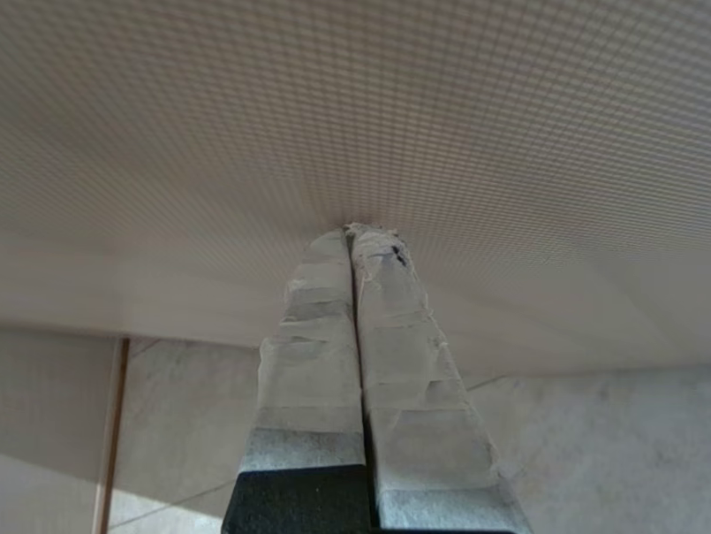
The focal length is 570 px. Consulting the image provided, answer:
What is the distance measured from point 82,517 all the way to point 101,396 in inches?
10.45

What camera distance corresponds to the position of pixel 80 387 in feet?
3.94

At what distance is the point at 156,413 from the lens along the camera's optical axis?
47.89 inches

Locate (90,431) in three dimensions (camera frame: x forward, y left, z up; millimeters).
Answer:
(1218, 594, -369)

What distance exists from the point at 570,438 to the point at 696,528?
161mm

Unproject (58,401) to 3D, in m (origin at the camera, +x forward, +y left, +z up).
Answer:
(1.159, 0.636, -0.289)

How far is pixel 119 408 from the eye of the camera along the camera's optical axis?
127.5 centimetres

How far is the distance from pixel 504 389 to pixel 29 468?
0.95 meters

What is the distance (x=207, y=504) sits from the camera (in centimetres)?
108.4

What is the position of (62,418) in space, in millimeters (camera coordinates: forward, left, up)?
(1165, 632, -327)

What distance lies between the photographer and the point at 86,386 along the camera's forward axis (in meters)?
1.21

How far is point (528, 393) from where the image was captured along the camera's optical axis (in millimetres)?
819

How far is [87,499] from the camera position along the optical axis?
120.6 centimetres

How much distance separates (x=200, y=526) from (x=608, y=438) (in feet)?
2.50

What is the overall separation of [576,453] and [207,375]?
0.71m

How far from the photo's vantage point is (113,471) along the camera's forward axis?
125.2 cm

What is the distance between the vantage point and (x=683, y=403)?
721 mm
